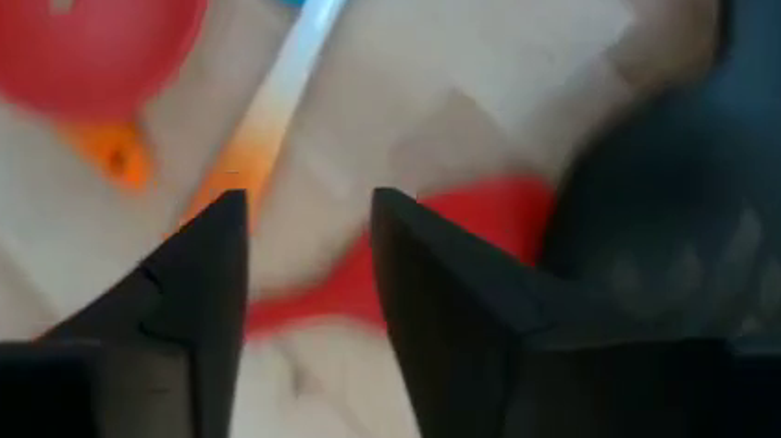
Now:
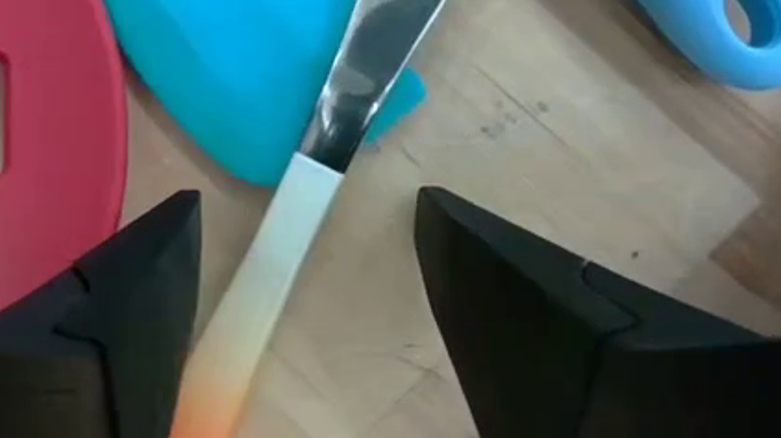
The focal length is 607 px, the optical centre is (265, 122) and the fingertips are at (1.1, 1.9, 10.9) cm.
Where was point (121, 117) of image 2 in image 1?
out of view
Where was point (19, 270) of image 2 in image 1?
[137, 59]
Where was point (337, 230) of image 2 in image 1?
[345, 40]
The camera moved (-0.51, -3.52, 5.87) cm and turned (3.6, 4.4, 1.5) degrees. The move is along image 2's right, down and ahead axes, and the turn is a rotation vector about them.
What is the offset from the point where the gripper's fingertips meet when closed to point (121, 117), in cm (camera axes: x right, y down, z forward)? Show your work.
In image 1: out of view, so can't triangulate
Depth ≈ 10.2 cm
Right of the camera = (x − centre x) × depth / focal length = (121 − 265) × 10.2 / 607 = -2.4 cm
Down from the camera = (y − centre y) × depth / focal length = (117 − 122) × 10.2 / 607 = -0.1 cm
Offset = (right, down, depth) − fingertips = (-2.4, -0.1, 10.2) − (1.1, 1.9, 10.9) = (-3.5, -2.0, -0.7) cm
Between the fingers? no
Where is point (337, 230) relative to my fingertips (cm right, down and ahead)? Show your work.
In image 1: (345, 40)
Lens distortion: small
Corrected for the turn = (345, 40) rotated by (-3.6, -4.4, -1.5) degrees = (296, 78)
Shift in y = 78 − 230 = -152 px
Pixels from centre = 78 − 122 = -44 px
Depth = (focal length × move down − pixels from centre × move ahead) / shift = (607 × (-3.52) − (-44) × 5.87) / (-152) = (-2136.64 − (-258.28)) / (-152) = -1878.36 / (-152) = 12.4 cm
Right of the camera = (x − centre x) × depth / focal length = (337 − 265) × 12.4 / 607 = 1.5 cm
Down from the camera = (y − centre y) × depth / focal length = (230 − 122) × 12.4 / 607 = 2.2 cm
Offset = (right, down, depth) − fingertips = (1.5, 2.2, 12.4) − (1.1, 1.9, 10.9) = (0.4, 0.3, 1.5) cm
Between the fingers? maybe
